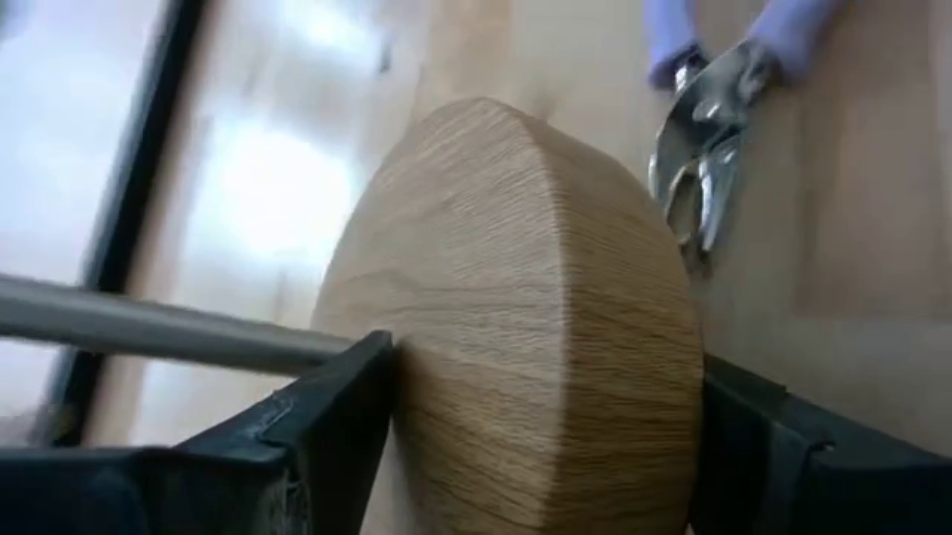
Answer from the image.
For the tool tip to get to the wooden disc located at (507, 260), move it 5 mm to the left, 28 mm up and 16 mm back.
